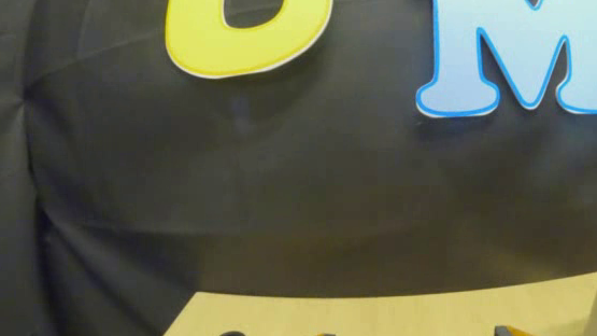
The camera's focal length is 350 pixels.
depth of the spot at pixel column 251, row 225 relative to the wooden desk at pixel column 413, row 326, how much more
About 4 inches
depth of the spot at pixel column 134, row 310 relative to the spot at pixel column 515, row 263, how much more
About 10 inches
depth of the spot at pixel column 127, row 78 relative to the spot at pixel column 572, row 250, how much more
About 5 inches
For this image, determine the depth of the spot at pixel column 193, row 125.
About 22 inches
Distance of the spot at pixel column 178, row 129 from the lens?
About 23 inches
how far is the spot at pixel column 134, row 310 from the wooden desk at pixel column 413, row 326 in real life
About 27 inches
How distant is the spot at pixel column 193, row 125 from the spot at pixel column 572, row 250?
About 29 inches
